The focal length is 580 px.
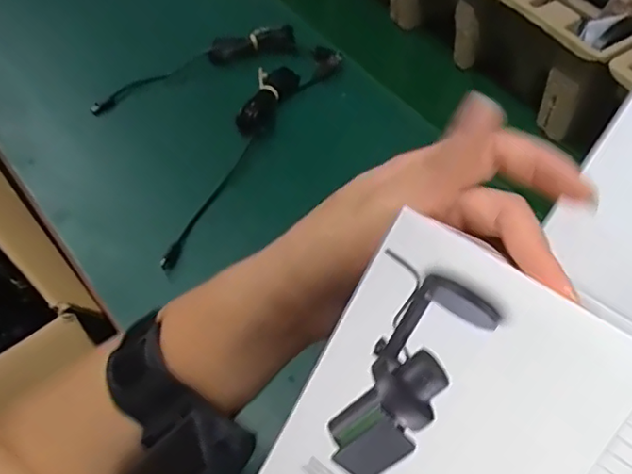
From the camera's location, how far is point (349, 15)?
80.2cm

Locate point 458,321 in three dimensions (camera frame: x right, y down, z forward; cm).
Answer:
(4.7, 2.8, 18.6)

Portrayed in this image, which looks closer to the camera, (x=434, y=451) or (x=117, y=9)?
(x=434, y=451)

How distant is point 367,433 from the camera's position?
7.73 inches

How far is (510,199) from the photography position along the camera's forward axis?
0.24m

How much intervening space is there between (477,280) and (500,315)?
0.01 m

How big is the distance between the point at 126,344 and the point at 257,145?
31.3 centimetres

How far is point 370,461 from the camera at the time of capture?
0.20m

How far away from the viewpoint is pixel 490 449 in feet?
0.58

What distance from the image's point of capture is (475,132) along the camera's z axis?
0.21m

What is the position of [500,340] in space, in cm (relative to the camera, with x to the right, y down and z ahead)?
(5.9, 3.3, 17.8)

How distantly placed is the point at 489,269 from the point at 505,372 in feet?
0.11

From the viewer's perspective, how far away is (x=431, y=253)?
7.53 inches

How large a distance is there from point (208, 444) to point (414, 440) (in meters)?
0.09

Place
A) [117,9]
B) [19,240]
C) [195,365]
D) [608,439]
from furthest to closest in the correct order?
[117,9] → [19,240] → [195,365] → [608,439]

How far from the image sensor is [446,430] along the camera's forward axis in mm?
184

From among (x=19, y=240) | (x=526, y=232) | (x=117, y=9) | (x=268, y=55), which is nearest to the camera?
(x=526, y=232)

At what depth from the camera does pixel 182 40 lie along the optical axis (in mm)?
1261

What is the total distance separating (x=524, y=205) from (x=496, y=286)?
2.72 inches

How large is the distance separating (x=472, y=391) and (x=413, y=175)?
0.08m

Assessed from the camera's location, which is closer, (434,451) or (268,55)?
(434,451)

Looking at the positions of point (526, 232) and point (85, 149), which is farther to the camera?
point (85, 149)

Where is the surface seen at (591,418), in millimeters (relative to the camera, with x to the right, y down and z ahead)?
(82, 54, 161)
